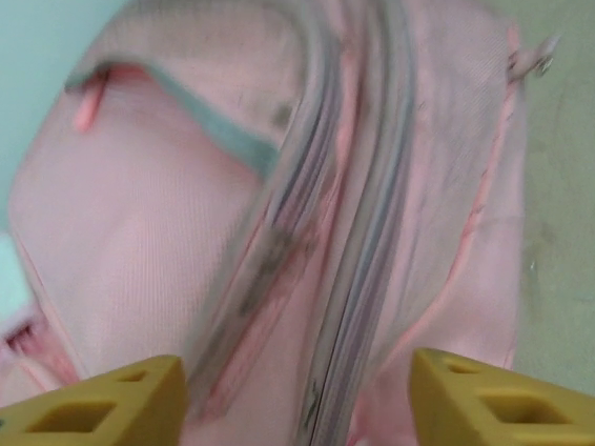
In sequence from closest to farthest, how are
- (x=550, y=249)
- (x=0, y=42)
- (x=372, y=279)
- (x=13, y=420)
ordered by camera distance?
(x=13, y=420) < (x=372, y=279) < (x=550, y=249) < (x=0, y=42)

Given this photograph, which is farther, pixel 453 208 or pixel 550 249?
pixel 550 249

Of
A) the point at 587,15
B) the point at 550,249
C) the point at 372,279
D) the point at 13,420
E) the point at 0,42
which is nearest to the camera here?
the point at 13,420

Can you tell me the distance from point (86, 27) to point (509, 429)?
718 millimetres

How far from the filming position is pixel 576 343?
18.2 cm

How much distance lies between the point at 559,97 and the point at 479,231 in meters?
0.17

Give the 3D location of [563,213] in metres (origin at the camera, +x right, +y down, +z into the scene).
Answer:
(0.135, -0.005, 0.208)

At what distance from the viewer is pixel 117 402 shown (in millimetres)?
70

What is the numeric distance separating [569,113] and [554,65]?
0.04 meters

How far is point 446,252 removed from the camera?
11.7cm

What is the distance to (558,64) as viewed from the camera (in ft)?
0.81

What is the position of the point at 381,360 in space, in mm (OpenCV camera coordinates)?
(22, 36, 107)

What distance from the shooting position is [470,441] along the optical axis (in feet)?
0.21

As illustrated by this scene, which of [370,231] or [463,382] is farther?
[370,231]

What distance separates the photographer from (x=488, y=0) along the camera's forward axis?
0.29m

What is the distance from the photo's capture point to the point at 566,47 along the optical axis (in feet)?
0.81

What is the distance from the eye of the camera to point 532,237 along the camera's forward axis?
0.689 feet

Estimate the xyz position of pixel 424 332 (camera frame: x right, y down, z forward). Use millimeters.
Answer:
(35, 30, 113)

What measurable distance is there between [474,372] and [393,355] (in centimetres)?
3.2

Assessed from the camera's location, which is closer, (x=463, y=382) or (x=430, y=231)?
(x=463, y=382)

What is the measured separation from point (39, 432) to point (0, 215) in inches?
21.52

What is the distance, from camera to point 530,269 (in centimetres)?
20.3

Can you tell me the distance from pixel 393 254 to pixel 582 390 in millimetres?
130
